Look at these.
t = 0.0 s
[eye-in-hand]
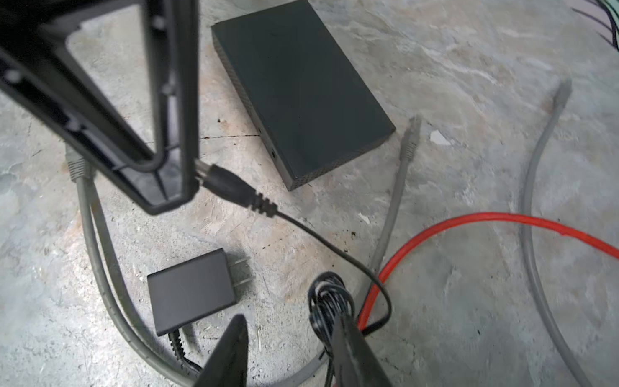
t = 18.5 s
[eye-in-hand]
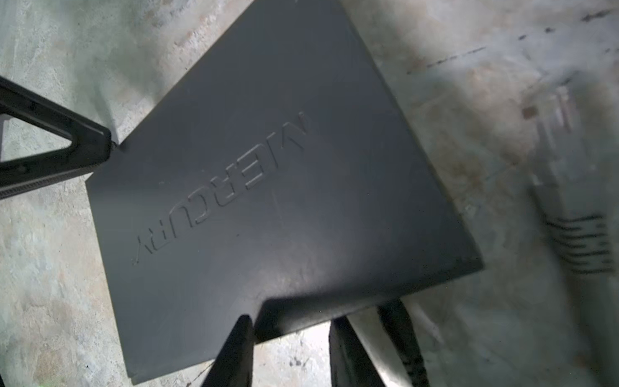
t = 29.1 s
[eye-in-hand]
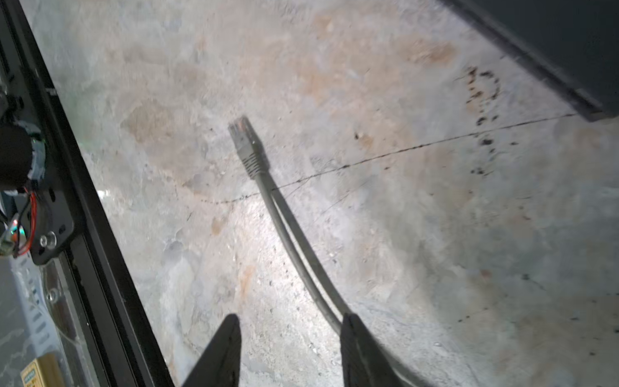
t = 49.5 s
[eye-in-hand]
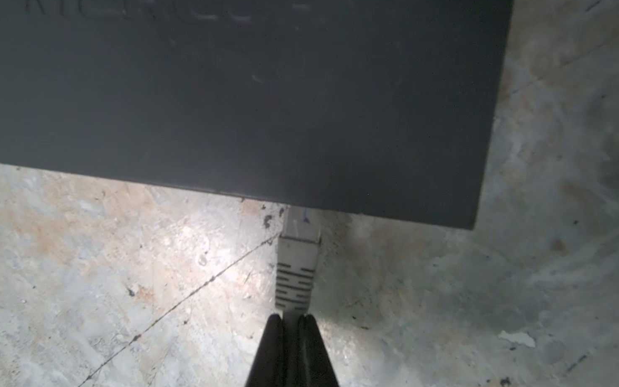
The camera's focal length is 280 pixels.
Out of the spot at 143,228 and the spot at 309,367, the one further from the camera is the spot at 143,228.
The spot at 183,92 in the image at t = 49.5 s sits 8.0 cm from the camera.
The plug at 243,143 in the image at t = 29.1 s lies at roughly 20.4 cm from the camera.
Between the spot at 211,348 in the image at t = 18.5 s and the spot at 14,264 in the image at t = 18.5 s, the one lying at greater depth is the spot at 14,264 in the image at t = 18.5 s.
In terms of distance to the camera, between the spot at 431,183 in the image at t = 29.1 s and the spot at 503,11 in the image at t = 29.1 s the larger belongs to the spot at 431,183 in the image at t = 29.1 s.
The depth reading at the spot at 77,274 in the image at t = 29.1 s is 26.0 cm.
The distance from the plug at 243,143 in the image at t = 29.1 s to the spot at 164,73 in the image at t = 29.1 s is 10.2 cm.
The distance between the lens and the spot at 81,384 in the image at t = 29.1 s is 24.7 cm.
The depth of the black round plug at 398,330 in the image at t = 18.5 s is 10.2 cm.
